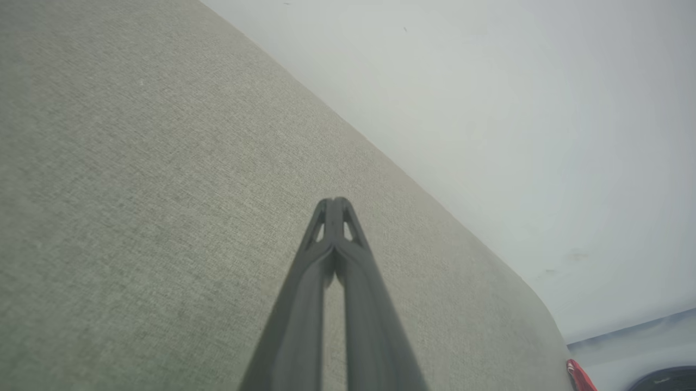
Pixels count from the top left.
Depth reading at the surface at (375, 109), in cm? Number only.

61.6

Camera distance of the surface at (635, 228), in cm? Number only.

69.5

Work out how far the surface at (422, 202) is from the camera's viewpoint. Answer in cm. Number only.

40.7

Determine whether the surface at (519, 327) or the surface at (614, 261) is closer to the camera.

surface at (519, 327)

